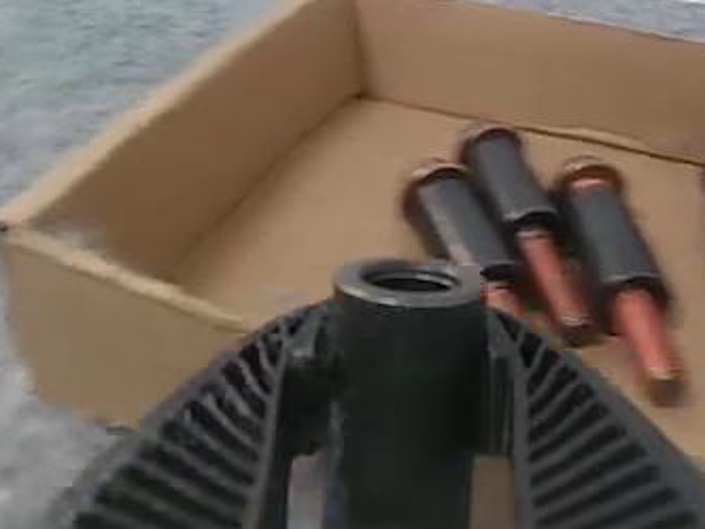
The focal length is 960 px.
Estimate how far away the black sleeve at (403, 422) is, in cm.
11.6
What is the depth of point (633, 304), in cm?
20.5
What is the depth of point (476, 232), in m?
0.22
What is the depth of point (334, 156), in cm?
27.4
